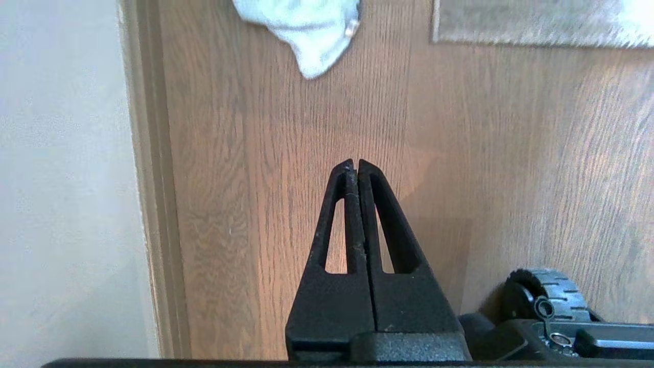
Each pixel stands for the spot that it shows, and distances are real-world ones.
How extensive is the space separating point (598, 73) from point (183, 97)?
0.631 meters

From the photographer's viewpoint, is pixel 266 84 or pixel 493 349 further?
pixel 266 84

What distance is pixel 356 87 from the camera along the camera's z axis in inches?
20.05

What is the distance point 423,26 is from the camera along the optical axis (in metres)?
0.484

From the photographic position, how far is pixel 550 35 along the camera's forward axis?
0.474m

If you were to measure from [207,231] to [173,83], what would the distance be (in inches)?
9.58

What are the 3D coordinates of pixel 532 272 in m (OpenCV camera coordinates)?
(0.322, 0.129, 0.516)

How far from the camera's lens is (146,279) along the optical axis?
50.3 centimetres

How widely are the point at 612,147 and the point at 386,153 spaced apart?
0.362 meters

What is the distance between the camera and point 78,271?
0.369 m

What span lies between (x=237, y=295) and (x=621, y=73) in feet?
2.342

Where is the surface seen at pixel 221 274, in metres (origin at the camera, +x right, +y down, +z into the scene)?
(-0.183, 0.149, 0.590)

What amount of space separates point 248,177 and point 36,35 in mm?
304

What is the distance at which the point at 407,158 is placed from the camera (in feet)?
1.766

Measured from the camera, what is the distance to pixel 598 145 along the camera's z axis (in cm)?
52.8

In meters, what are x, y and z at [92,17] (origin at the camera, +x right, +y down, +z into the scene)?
(-0.256, -0.191, 0.367)

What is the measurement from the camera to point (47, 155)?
0.314 m

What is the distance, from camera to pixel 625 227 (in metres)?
0.561

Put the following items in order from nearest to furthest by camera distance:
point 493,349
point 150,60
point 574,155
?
point 493,349 < point 150,60 < point 574,155

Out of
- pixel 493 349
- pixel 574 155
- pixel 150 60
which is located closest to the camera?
pixel 493 349

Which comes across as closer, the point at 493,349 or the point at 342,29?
the point at 493,349

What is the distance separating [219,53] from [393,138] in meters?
0.293
